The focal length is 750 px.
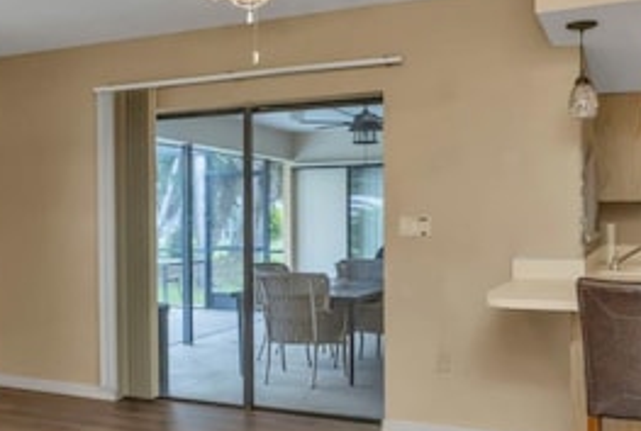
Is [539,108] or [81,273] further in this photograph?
[81,273]

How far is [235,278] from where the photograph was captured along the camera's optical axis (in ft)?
17.1

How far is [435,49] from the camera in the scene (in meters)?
4.55

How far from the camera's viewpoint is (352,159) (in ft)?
16.4

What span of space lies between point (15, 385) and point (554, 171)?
165 inches

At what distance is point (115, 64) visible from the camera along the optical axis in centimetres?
532

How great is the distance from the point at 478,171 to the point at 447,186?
0.20 m

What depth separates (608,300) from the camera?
9.56 ft

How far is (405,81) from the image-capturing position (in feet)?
15.1

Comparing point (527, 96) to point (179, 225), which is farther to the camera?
point (179, 225)

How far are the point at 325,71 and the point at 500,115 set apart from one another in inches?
43.4

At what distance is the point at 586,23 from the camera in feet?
11.9

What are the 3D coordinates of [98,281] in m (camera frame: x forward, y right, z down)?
(5.34, -1.65, 0.49)

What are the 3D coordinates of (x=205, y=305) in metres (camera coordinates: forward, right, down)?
(5.53, -0.88, 0.68)

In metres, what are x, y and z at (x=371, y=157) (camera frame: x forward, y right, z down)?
(4.91, 0.31, -0.37)

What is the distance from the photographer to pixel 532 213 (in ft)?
14.3

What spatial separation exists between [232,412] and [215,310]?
83 cm

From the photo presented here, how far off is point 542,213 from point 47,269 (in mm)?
3560

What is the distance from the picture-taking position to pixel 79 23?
15.8 feet

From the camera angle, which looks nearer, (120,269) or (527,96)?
(527,96)

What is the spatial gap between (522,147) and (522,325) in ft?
3.30
